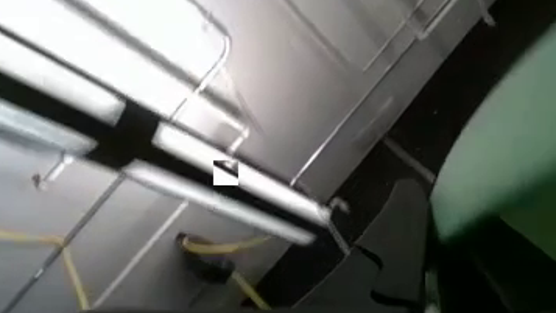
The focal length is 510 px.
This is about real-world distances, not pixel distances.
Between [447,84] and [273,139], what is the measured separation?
1206mm

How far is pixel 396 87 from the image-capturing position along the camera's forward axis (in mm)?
2909

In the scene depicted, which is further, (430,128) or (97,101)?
(430,128)

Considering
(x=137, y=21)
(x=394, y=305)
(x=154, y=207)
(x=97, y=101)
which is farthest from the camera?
(x=154, y=207)

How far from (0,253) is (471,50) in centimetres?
264.6

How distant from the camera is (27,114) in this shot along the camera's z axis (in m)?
1.23

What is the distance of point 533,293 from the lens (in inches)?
2.30

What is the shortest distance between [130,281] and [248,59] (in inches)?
51.73

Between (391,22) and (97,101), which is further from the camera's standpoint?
(391,22)

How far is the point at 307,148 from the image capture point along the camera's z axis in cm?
281.9

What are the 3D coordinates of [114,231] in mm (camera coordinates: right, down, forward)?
(-740, 340, 2529)

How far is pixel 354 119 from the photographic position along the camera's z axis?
9.432ft

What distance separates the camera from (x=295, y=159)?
2.82m

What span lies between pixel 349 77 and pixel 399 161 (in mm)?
724

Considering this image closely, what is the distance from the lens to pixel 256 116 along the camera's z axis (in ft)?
8.18

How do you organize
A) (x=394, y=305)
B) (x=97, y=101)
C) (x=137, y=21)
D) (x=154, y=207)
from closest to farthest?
(x=394, y=305)
(x=97, y=101)
(x=137, y=21)
(x=154, y=207)

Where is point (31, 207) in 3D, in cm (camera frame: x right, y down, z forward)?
(-96.7, 19.9, 223.1)

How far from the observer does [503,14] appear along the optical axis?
2941mm

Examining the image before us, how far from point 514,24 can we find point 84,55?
2399mm

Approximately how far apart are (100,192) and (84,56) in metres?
0.66

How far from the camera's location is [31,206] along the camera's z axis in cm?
222.7

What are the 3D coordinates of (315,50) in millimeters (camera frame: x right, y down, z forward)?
(186, -518, 2446)
